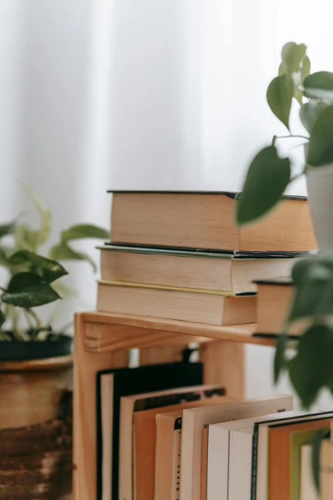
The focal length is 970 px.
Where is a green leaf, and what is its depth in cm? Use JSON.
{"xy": [263, 185], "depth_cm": 86.1}
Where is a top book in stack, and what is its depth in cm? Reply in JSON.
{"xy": [208, 221], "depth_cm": 103.4}
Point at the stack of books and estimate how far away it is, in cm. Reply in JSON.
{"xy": [194, 255], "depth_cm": 103.2}
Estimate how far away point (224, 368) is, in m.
1.300
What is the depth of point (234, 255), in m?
1.004
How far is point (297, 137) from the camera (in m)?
1.208
